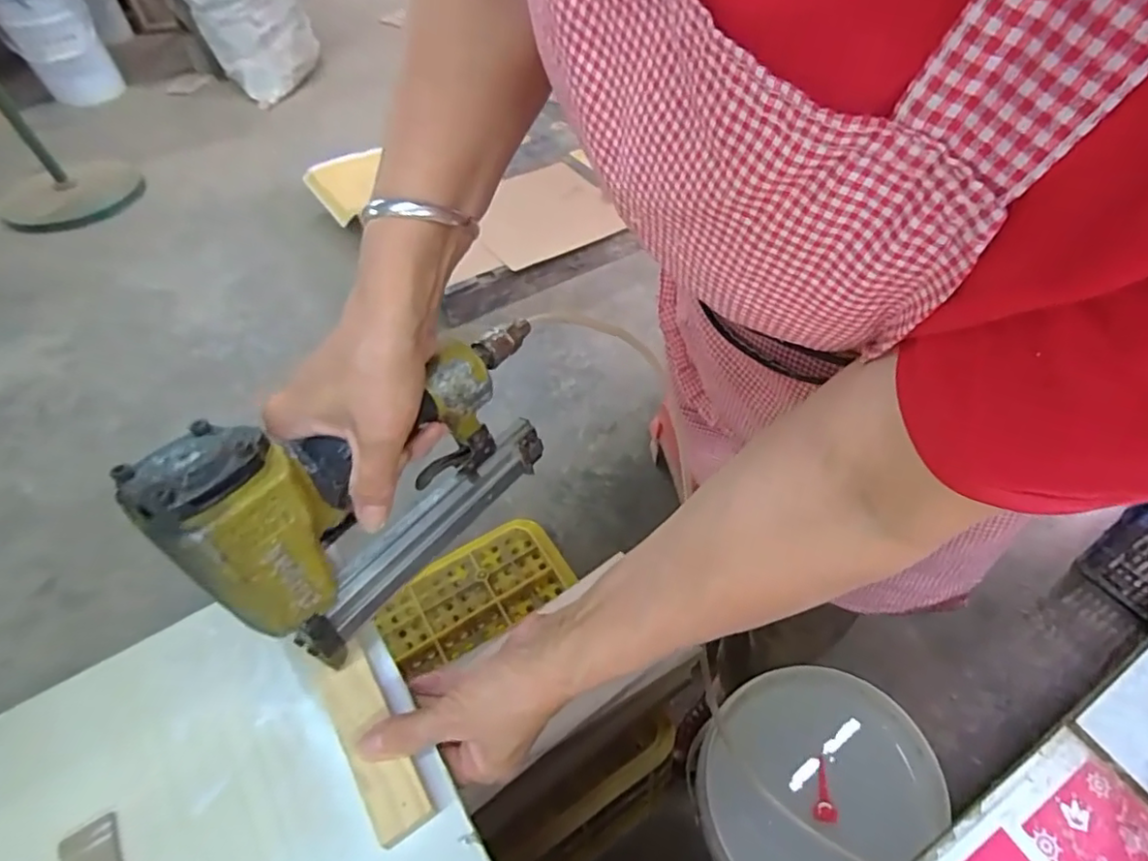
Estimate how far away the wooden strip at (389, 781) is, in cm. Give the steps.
Opposite edges: (320, 664), (400, 842)
Real size ≈ 11.7 cm
Size in the image = sqrt((400 - 320)^2 + (842 - 664)^2) = 195 px
Focal length ≈ 600 px
Distance = focal length * real size / size in the image = 600 * 11.7 / 195 = 36.0 cm
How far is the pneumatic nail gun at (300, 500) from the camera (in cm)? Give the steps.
Opposite edges: (159, 550), (538, 434)
Real size ≈ 24.4 cm
Size in the image = sqrt((538 - 159)^2 + (550 - 434)^2) = 396 px
Distance = focal length * real size / size in the image = 600 * 24.4 / 396 = 37.0 cm
